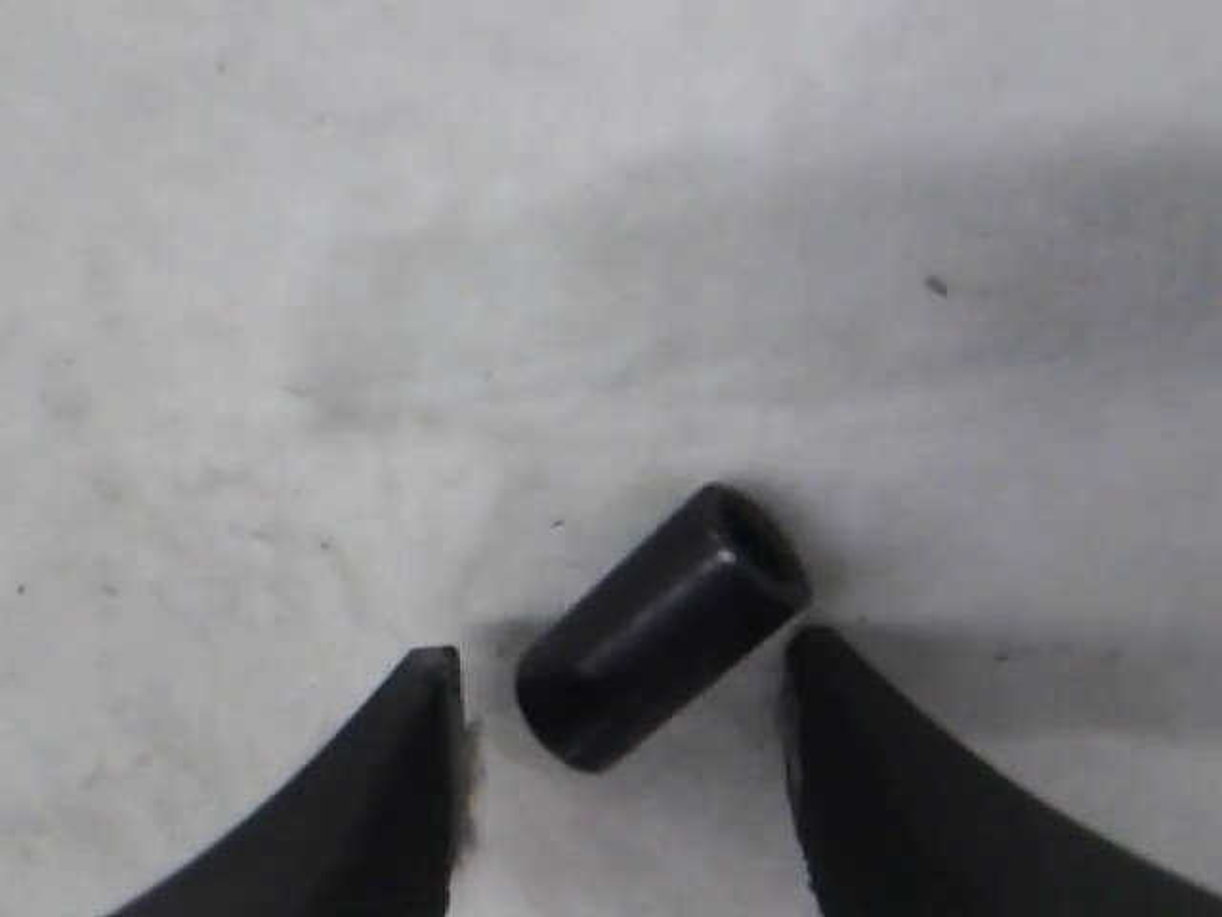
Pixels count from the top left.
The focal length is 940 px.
Query: Is the breadth of the loose sleeve at pixel (659,627) smaller than 3 cm?
Result: yes
Query: Please estimate the real-world length of the loose sleeve at pixel (659,627), taking its longest visible dimension. [centimeters]
Result: 3.7 cm
Query: depth of the loose sleeve at pixel (659,627)
[centimeters]
Result: 10.4 cm
